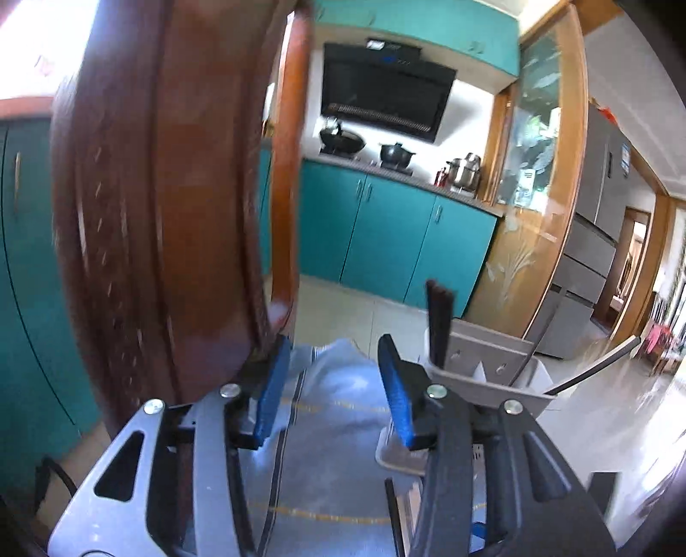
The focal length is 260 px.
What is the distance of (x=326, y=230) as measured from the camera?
153.9cm

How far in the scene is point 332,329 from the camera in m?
1.232

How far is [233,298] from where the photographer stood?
0.640 feet

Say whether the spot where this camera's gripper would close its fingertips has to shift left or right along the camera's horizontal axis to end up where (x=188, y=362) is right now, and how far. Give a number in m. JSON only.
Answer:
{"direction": "left", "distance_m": 0.086}

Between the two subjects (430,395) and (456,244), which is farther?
(456,244)

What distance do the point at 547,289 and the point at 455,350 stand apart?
909 mm

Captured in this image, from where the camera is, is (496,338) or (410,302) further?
(410,302)

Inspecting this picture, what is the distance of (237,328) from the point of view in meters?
0.204

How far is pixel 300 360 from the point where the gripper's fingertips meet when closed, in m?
0.232

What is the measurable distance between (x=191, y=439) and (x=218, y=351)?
0.118m

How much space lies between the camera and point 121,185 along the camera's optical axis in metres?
0.076

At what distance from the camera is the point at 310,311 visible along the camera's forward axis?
1.336m

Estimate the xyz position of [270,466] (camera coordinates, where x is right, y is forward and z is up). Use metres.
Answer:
(-0.059, 0.203, -0.185)

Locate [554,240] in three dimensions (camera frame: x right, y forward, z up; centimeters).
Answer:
(90.3, 77.5, 14.4)

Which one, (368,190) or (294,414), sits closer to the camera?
(294,414)

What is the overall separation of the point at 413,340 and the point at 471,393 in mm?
1191

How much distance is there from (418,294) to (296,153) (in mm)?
1435

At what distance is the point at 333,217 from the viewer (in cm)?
150.3

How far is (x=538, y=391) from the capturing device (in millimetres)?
174

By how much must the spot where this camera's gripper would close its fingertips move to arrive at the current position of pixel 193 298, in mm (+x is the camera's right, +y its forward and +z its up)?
(-82, 11, 22)

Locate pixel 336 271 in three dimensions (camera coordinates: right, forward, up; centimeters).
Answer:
(3.1, 161.4, 3.0)

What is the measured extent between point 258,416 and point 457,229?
1.547 meters

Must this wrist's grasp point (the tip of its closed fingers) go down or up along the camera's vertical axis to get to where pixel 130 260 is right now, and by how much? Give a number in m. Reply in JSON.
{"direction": "up", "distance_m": 0.041}

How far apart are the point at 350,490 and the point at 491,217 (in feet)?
5.091

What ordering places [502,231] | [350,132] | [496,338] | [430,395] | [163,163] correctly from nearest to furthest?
1. [430,395]
2. [163,163]
3. [496,338]
4. [502,231]
5. [350,132]

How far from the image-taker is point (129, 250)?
87 mm

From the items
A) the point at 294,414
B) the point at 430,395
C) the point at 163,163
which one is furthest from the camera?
the point at 294,414
